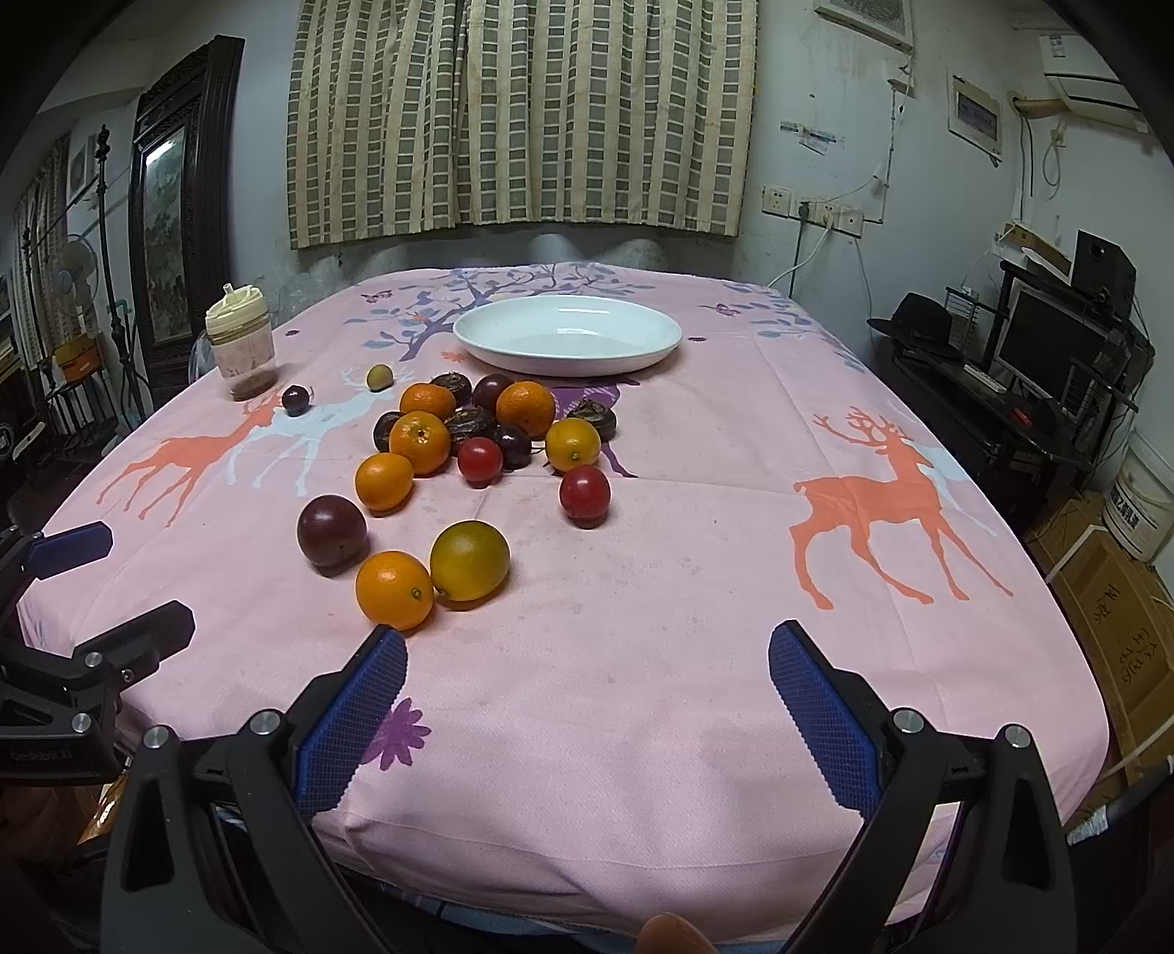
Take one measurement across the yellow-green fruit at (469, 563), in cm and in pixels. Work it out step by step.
Real size ≈ 4.0 cm
Endpoints: (456, 523), (483, 602)
Size in pixels = √((483 − 456)² + (602 − 523)²) = 83 px
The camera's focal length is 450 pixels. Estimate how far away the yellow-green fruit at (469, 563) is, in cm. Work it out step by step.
Depth = focal length × real size / size in pixels = 450 × 4.0 / 83 = 21.7 cm
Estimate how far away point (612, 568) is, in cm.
23.5
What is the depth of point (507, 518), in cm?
26.4
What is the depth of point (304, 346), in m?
0.520
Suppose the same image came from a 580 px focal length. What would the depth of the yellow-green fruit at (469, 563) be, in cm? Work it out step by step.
Depth = focal length × real size / size in pixels = 580 × 4.0 / 83 = 28.0 cm
